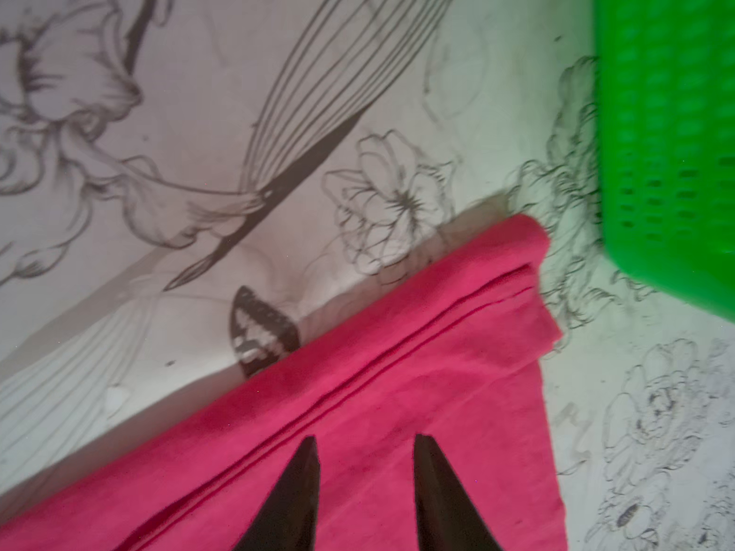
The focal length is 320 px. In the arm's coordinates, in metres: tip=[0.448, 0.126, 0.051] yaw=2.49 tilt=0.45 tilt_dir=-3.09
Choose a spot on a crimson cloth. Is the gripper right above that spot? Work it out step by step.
Crimson cloth: pixel (428, 366)
Spot straight below the gripper: (347, 407)
Gap right in the image ≈ 0.035 m
Gap up in the image ≈ 0.010 m
Image right, in the arm's axes = (cos(yaw), sin(yaw)) = (cos(2.49), sin(2.49)) = (-0.795, 0.606)
Image up, in the arm's axes = (-sin(yaw), cos(yaw)) = (-0.606, -0.795)
Move = gap right × image right + gap up × image up = 0.035 × (-0.795, 0.606) + 0.010 × (-0.606, -0.795) = (-0.034, 0.013) m
Target = tip + move = (0.448, 0.126) + (-0.034, 0.013) = (0.414, 0.139) m
Length of the move = √((-0.034)² + 0.013²) = 0.036 m
Lined up (within 0.02 m)? 0.036 ≥ 0.02, so no
